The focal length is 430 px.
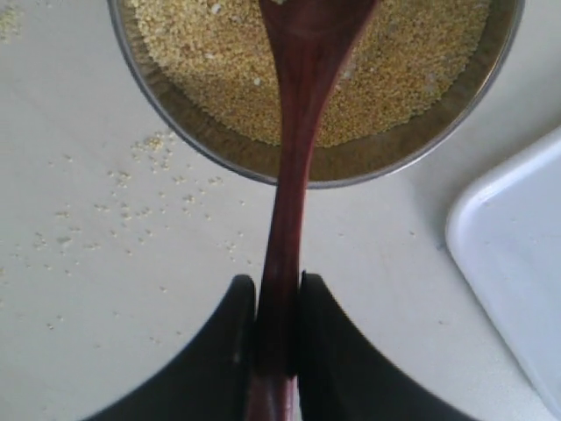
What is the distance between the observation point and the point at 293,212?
10.6 cm

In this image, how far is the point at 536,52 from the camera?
0.221m

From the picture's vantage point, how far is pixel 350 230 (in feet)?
0.794

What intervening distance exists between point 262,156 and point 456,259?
5.43 inches

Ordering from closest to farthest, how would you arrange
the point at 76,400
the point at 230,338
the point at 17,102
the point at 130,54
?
the point at 230,338 < the point at 130,54 < the point at 17,102 < the point at 76,400

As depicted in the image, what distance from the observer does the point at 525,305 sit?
260 millimetres

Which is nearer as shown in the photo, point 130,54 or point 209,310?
point 130,54

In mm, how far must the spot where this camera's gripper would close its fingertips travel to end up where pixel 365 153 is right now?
81

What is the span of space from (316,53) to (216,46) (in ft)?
0.227

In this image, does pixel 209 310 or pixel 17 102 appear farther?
pixel 209 310

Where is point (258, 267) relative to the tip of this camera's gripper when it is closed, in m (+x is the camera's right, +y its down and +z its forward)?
(-0.011, 0.011, 0.126)

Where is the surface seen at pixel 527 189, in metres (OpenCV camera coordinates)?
(0.137, -0.001, 0.240)

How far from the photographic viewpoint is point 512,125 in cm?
23.1

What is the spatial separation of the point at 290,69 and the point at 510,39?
8.9 cm

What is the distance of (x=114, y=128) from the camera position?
0.710ft

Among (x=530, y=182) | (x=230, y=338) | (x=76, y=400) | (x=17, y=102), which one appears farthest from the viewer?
(x=76, y=400)

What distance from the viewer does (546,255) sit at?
0.252 meters

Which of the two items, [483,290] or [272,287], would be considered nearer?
[272,287]

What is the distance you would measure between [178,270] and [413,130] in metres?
0.148

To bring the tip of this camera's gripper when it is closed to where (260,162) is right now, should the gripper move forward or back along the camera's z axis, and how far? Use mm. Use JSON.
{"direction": "forward", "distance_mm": 48}

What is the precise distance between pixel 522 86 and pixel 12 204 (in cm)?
27.1

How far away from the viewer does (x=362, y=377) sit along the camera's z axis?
72 mm

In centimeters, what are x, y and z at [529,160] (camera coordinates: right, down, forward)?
(13.1, -1.7, 22.8)

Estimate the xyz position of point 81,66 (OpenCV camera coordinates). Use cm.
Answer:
(-9.3, -6.0, 20.6)

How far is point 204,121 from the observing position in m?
0.171

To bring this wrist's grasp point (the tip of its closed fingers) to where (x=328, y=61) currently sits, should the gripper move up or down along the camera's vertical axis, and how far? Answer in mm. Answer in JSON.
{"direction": "up", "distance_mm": 65}

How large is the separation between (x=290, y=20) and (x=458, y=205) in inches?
6.38
